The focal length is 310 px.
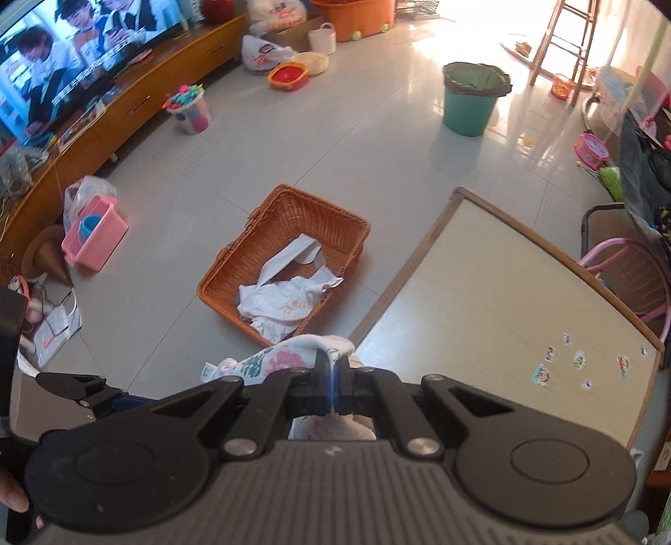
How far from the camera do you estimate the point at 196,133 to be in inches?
50.16

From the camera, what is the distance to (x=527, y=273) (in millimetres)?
387

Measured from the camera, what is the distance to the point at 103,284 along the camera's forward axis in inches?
38.69

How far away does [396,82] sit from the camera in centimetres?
129.2

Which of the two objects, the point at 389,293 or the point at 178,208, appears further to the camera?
the point at 178,208

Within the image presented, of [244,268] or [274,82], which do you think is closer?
[244,268]

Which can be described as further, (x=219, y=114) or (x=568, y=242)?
(x=219, y=114)

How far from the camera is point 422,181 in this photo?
101.9 centimetres

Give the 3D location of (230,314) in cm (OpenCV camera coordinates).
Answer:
(-26.5, 8.9, 78.1)

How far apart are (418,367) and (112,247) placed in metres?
1.23

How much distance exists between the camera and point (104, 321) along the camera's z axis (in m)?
0.91

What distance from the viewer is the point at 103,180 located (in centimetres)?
106.1

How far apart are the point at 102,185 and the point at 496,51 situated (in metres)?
2.42

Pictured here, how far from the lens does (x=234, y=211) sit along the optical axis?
104.9cm

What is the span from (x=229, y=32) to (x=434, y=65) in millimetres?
1140

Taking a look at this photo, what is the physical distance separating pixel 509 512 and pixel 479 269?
1.334 feet

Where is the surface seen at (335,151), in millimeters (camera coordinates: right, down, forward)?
(14, -485, 1116)

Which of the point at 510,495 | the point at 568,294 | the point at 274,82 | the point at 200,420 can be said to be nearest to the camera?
the point at 510,495

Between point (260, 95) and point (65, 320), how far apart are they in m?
1.38

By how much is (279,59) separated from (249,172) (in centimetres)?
79.1

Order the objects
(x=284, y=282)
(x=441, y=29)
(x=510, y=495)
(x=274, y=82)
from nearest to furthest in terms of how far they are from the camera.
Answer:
(x=510, y=495) → (x=284, y=282) → (x=274, y=82) → (x=441, y=29)

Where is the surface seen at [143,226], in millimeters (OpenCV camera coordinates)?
(-756, -214, 1076)

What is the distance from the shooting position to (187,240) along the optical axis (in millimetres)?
1020
